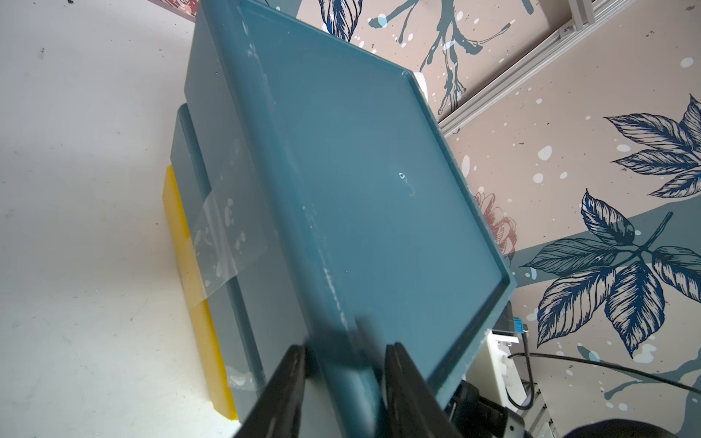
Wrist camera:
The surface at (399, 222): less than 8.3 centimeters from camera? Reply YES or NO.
NO
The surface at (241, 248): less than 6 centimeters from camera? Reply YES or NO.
NO
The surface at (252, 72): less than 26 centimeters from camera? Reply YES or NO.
YES
